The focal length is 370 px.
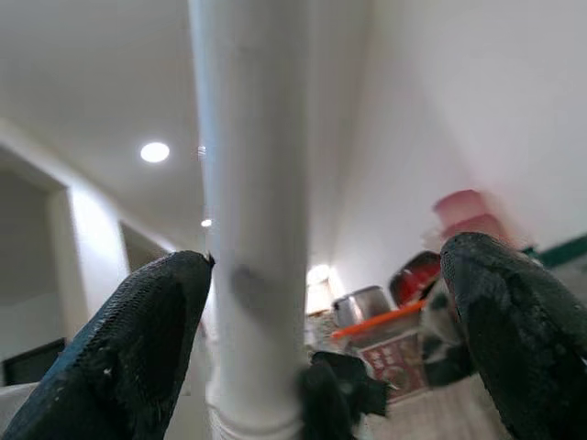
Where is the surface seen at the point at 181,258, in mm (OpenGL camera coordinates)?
(-27, -10, -89)

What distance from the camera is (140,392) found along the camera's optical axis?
6.7 centimetres

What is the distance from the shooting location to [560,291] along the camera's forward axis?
2.90 inches

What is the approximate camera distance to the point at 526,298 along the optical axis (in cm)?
6.6

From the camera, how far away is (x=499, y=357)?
7.5 centimetres

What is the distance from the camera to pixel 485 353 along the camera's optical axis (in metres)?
0.081

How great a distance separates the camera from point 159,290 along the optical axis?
0.075 meters

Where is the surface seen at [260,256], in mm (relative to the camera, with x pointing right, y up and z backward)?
(-10, -11, -108)

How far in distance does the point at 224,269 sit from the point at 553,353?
76 mm

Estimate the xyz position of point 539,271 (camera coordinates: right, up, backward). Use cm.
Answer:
(5.2, -1.2, -7.9)

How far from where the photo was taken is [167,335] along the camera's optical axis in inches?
2.91

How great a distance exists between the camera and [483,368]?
8.6cm

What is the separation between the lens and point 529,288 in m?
0.067
